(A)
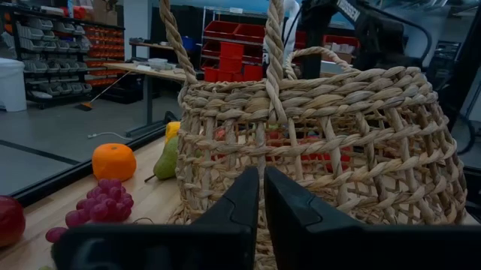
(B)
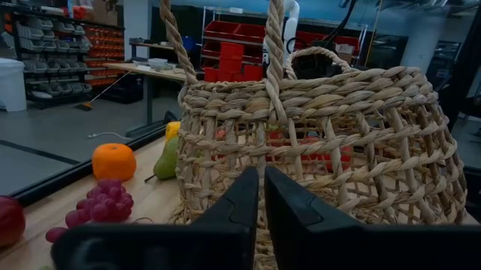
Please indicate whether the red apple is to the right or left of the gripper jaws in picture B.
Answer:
left
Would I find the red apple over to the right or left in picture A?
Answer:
left
